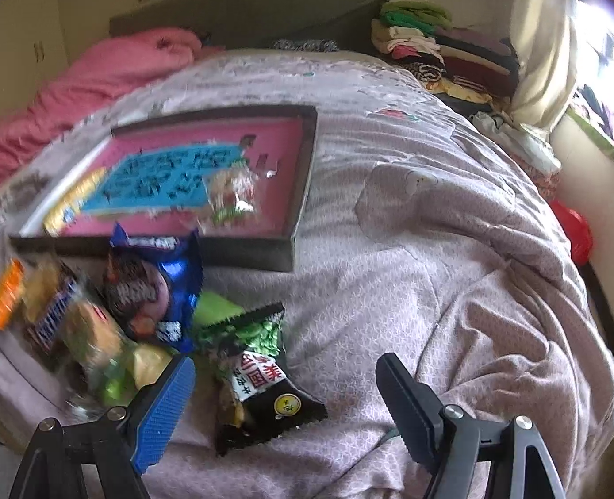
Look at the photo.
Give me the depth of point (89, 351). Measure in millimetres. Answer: 93
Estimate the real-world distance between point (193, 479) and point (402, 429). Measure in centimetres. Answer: 9.5
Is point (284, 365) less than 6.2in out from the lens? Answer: Yes
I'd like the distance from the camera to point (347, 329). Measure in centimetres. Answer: 13.7
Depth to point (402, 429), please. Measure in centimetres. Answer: 7.3
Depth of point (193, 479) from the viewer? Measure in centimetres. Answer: 8.1
